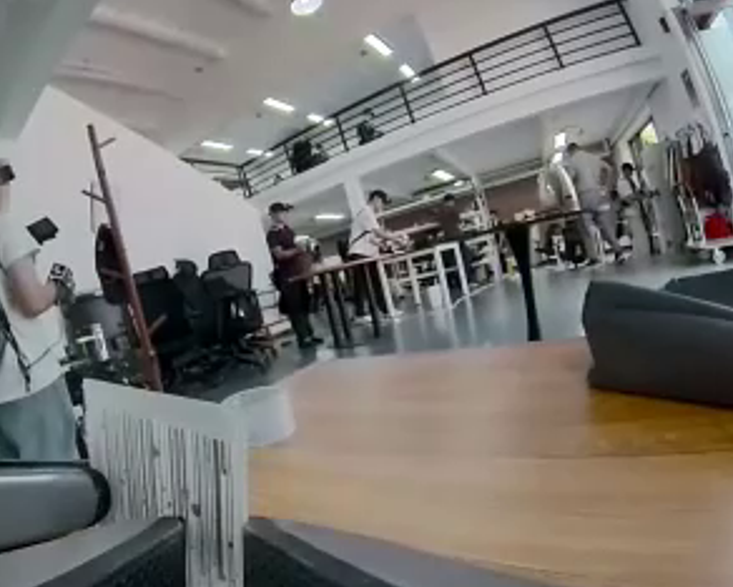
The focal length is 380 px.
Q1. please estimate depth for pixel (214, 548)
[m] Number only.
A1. 0.093

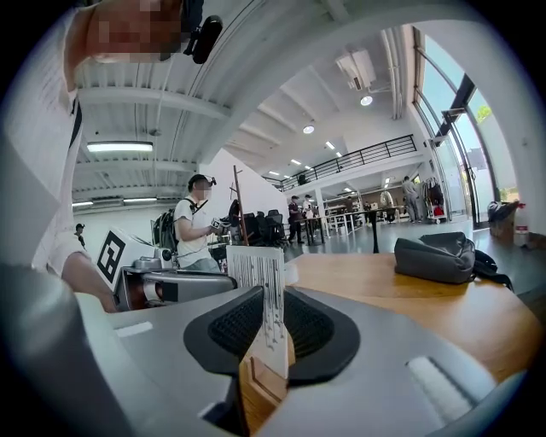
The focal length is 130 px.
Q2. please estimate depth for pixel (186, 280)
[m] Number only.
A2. 0.106

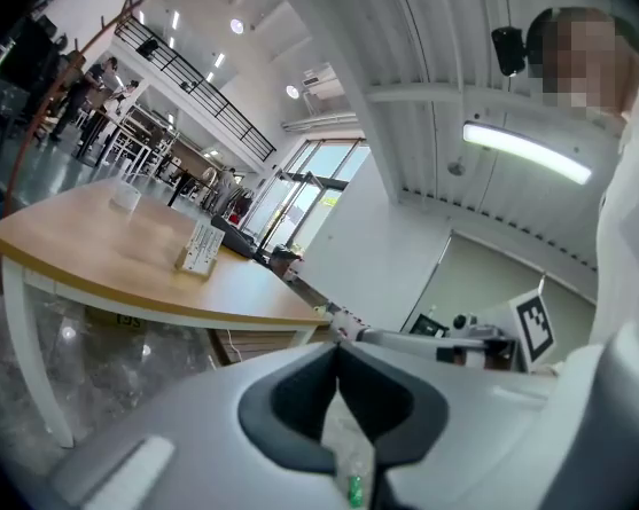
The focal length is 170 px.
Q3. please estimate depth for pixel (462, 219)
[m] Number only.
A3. 2.291

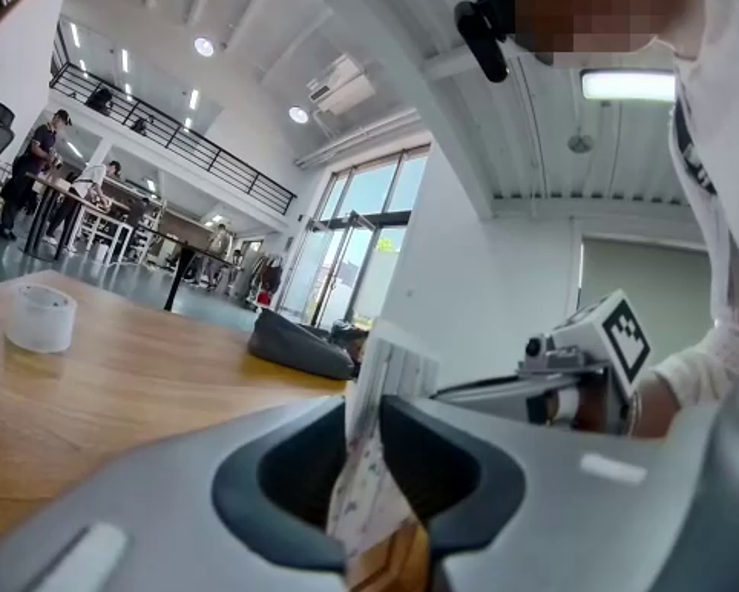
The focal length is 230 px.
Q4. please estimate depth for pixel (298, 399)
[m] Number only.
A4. 0.431

